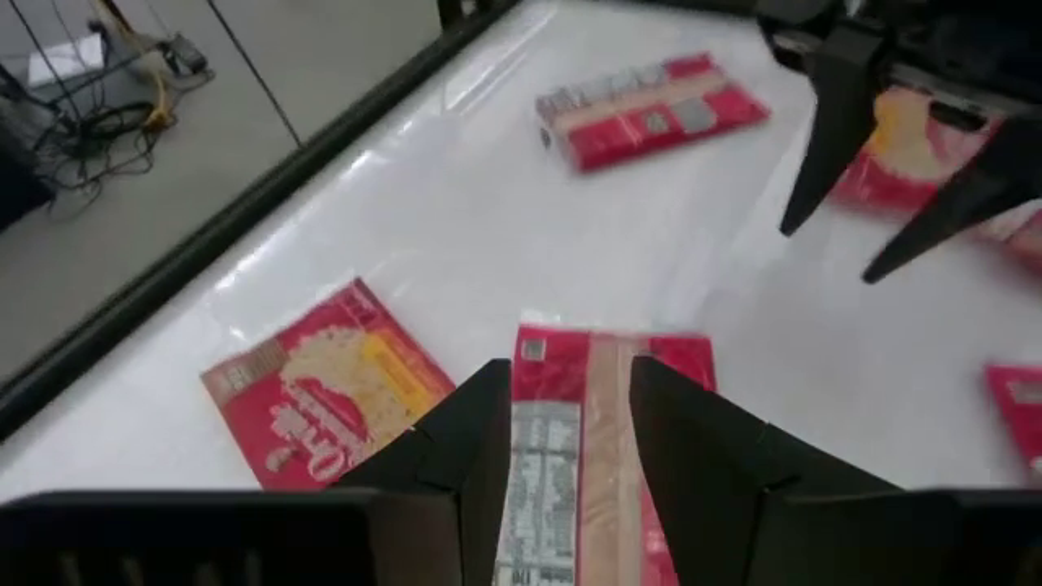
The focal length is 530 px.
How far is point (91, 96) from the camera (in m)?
2.08
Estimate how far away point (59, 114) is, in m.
1.99
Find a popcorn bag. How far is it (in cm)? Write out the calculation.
Position in the image: (319, 396)
Opposite edges: (240, 445), (410, 339)
Apparent span = sqrt((410 - 240)^2 + (445 - 339)^2) = 200 px
Actual span: about 10.0 cm
Depth = focal length * actual span / apparent span = 530 * 10.0 / 200 = 26.5 cm
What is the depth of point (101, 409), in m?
0.30
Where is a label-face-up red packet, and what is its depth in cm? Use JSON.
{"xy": [580, 534], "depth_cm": 22.3}
